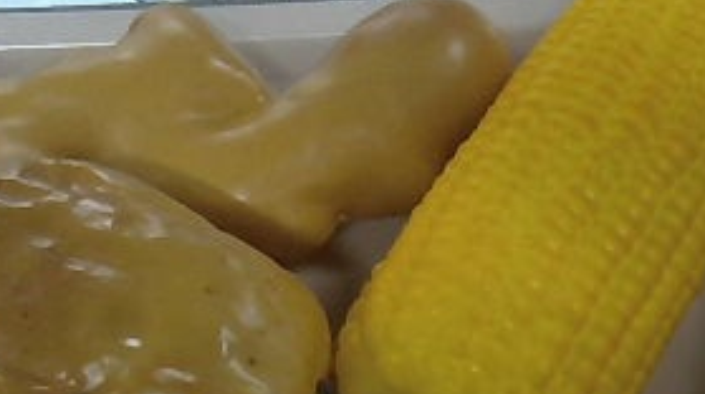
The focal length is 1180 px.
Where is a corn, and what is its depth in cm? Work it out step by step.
Pixel: (501, 339)
Opposite edges: (479, 129), (703, 275)
Size in pixels = sqrt((703 - 479)^2 + (275 - 129)^2) = 267 px
Physical size ≈ 4.3 cm
Depth = focal length * physical size / size in pixels = 1180 * 4.3 / 267 = 19.0 cm
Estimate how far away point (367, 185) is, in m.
0.205
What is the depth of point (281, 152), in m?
0.206
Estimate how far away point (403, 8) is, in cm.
21.6
